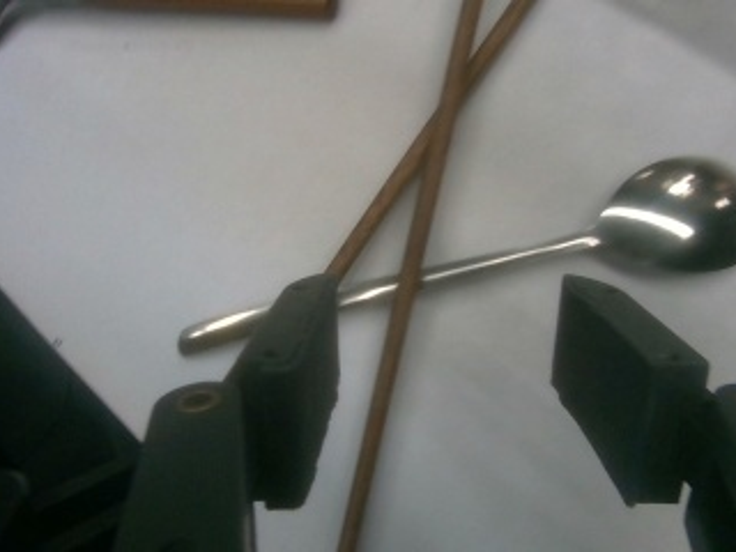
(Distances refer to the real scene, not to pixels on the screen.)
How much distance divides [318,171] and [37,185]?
10.4 cm

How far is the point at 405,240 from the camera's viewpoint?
0.161 meters

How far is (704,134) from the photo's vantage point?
0.153 m

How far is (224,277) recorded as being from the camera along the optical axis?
0.168 meters

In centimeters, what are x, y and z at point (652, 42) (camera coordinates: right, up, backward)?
(9.8, 8.0, -16.4)

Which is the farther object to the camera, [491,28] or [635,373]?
[491,28]

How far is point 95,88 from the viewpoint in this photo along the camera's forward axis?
195 mm

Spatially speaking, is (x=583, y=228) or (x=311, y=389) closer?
(x=311, y=389)

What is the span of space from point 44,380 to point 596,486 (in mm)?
173

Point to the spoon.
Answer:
(468, 267)

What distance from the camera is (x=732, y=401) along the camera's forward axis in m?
0.062

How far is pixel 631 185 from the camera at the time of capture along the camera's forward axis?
0.153 m

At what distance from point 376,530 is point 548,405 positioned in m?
0.060

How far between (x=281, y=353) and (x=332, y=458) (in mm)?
85

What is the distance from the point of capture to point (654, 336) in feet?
0.241

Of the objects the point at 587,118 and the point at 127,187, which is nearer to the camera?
the point at 587,118

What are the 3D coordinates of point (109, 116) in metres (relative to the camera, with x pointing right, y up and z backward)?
(-0.095, 0.059, -0.191)

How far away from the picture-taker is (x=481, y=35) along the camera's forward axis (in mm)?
175
